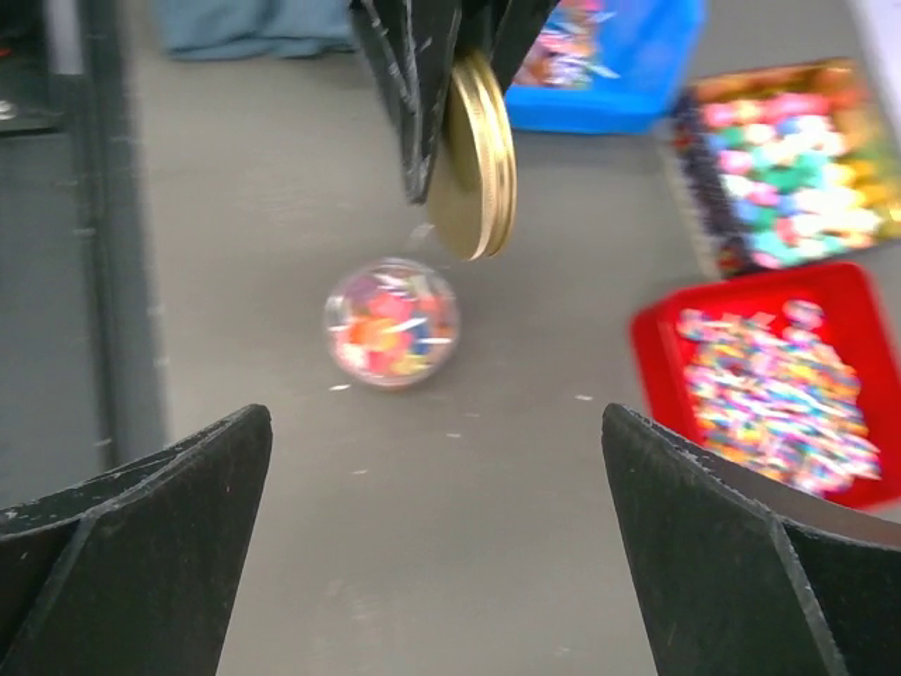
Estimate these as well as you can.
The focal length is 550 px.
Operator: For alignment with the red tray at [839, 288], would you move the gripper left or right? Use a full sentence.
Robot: The red tray at [839, 288] lies to the gripper's right.
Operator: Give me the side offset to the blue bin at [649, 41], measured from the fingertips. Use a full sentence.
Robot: Lining my fingers up with the blue bin at [649, 41] takes a sideways move of 16 cm right.
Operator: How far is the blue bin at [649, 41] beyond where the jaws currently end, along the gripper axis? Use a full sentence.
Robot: Counting only the direction the gripper points, the blue bin at [649, 41] is ahead of the jaw tips by 38 cm.
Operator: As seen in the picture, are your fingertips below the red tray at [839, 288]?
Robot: Yes.
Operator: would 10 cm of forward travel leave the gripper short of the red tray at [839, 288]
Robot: Yes.
